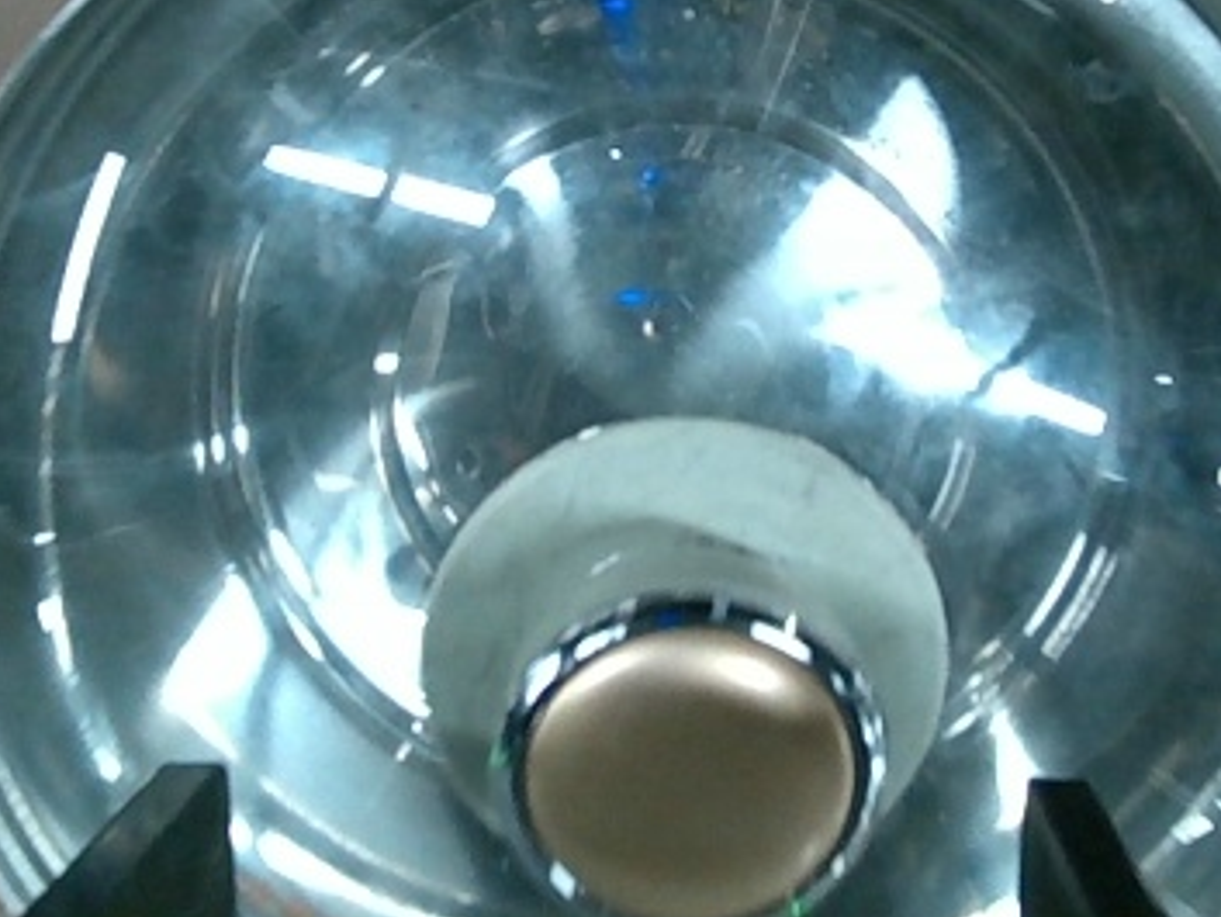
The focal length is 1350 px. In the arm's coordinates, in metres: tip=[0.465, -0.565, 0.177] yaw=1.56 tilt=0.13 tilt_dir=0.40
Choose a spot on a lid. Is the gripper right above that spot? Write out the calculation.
Lid: pixel (582, 84)
Going straight down, the gripper lands at: (628, 847)
Error right in the image ≈ -0.007 m
Error up in the image ≈ 0.090 m
Image right, in the arm's axes = (cos(yaw), sin(yaw)) = (cos(1.56), sin(1.56)) = (0.011, 1.000)
Image up, in the arm's axes = (-sin(yaw), cos(yaw)) = (-1.000, 0.011)
Move = error right × image right + error up × image up = -0.007 × (0.011, 1.000) + 0.090 × (-1.000, 0.011) = (-0.090, -0.006) m
Target = tip + move = (0.465, -0.565) + (-0.090, -0.006) = (0.375, -0.571) m
Distance to move = √((-0.090)² + (-0.006)²) = 0.090 m
Lined up (within 0.02 m)? 0.090 ≥ 0.02, so no
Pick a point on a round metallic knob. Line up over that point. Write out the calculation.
Round metallic knob: pixel (690, 783)
Going straight down, the gripper lands at: (628, 847)
Error right in the image ≈ 0.007 m
Error up in the image ≈ 0.016 m
Image right, in the arm's axes = (cos(yaw), sin(yaw)) = (cos(1.56), sin(1.56)) = (0.011, 1.000)
Image up, in the arm's axes = (-sin(yaw), cos(yaw)) = (-1.000, 0.011)
Move = error right × image right + error up × image up = 0.007 × (0.011, 1.000) + 0.016 × (-1.000, 0.011) = (-0.016, 0.007) m
Target = tip + move = (0.465, -0.565) + (-0.016, 0.007) = (0.449, -0.558) m
Distance to move = √((-0.016)² + 0.007²) = 0.017 m
Lined up already (within 0.02 m)? 0.017 < 0.02, so yes
